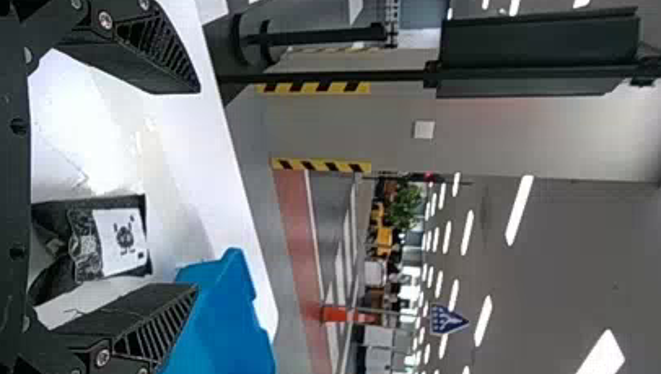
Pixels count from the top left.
**Question:** From the spot at pixel (546, 129), how far is the spot at pixel (380, 65)? Give it in feet.
**Answer:** The distance is about 3.8 feet.

**Question:** how much deeper in the frame is the spot at pixel (546, 343) than the spot at pixel (305, 106)
Give it in feet.
**Answer:** by 4.2 feet

**Question:** quick q: the spot at pixel (569, 86) farther from cam than the spot at pixel (546, 129)? Write 1 for yes and 0 for no.
**Answer:** 0

**Question:** please estimate depth for the spot at pixel (380, 65)
Give it in feet.
**Answer:** It's about 8.2 feet away.

**Question:** What's the distance to the spot at pixel (552, 147) from the camera position? Give it in feet.
**Answer:** Depth: 7.5 feet.

**Question:** Please give distance of the spot at pixel (569, 86) from the spot at pixel (552, 147). Give it in feet.
**Answer:** It comes to 3.1 feet.

**Question:** Measure how far the spot at pixel (552, 176) and the spot at pixel (546, 343) are from each other. Give it in feet.
**Answer:** It's about 7.6 feet.

**Question:** Distance of the spot at pixel (552, 176) from the lens? Give it in feet.
**Answer:** It's 7.9 feet away.

